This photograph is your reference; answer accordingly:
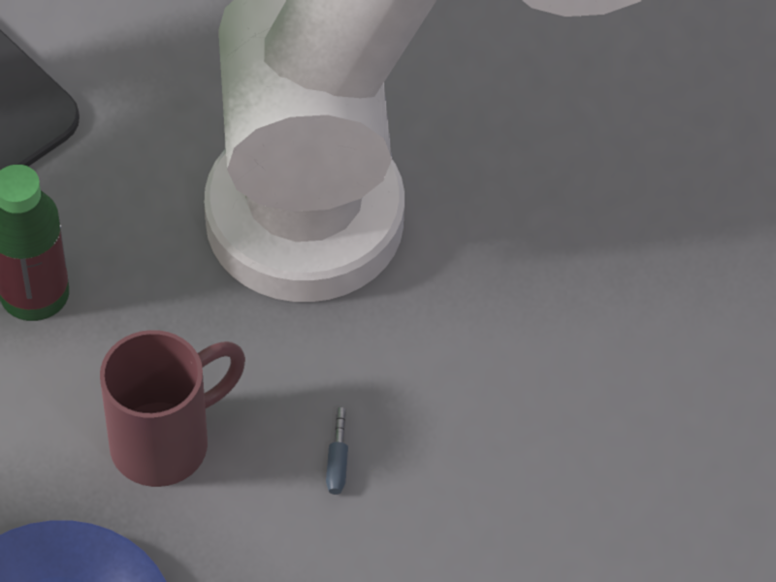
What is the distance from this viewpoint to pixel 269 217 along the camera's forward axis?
5.869 feet

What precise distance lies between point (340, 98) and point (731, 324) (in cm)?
34.1

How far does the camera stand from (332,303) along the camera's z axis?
181.5 centimetres

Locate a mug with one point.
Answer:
(156,387)

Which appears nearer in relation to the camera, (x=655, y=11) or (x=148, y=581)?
(x=148, y=581)

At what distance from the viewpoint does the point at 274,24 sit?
167.6cm

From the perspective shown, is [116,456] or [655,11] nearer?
[116,456]

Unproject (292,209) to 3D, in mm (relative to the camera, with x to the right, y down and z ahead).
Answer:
(-64, -55, 1736)

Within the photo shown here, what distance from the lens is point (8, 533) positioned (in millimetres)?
1689

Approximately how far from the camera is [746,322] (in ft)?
5.951

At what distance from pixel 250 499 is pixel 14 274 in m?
0.222

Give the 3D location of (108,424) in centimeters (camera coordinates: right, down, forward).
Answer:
(-18.3, 8.7, 169.9)

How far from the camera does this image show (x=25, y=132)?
1.878m

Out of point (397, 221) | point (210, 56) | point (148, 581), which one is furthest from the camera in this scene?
point (210, 56)

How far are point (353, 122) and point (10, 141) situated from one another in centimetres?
32.8

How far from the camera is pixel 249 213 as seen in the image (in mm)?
1813

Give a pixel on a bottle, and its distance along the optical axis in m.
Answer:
[30, 248], 1.728 m

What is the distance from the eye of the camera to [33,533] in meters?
1.691

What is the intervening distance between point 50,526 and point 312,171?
0.945 ft
